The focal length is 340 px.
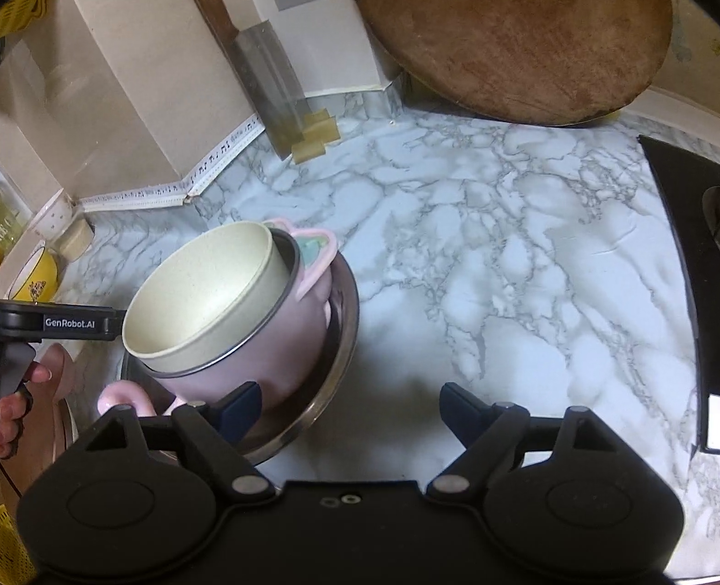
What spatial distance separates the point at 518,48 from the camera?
0.291 m

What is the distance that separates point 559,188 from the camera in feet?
0.960

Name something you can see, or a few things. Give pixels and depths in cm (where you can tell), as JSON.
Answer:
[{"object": "cream bowl", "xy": [201, 297], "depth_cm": 21.1}, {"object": "marble counter", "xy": [496, 270], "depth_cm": 25.3}, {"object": "pink bowl", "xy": [267, 356]}, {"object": "steel basin", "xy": [334, 375]}]

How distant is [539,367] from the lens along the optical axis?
0.198 meters

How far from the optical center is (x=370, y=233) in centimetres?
31.4

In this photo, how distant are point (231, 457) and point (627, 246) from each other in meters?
0.323

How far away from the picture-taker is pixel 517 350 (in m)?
0.210

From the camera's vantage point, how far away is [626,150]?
1.017 ft

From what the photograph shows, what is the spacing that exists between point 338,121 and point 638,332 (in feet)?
1.537

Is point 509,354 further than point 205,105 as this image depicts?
No

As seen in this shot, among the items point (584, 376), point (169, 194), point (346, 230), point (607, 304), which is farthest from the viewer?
point (169, 194)

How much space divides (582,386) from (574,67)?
36.0 cm

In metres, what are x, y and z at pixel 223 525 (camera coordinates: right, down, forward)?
(-0.022, 0.038, 0.043)

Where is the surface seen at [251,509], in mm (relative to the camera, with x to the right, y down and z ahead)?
(-18, 37, 48)

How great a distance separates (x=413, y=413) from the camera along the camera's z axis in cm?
20.4

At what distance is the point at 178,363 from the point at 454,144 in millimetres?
376

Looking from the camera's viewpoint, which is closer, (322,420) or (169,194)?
(322,420)

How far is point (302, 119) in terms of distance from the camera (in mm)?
454
